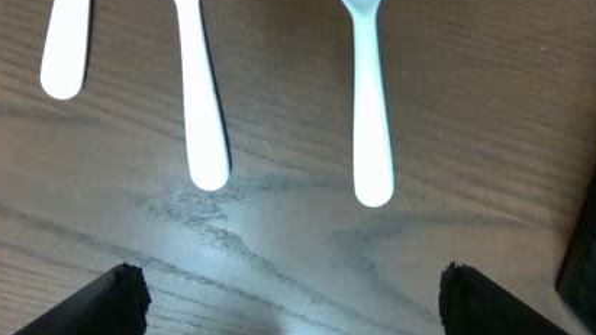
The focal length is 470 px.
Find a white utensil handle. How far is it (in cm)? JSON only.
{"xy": [374, 176], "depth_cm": 26.4}
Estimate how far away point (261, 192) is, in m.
0.266
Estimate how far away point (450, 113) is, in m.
0.262
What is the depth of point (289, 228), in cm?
26.9
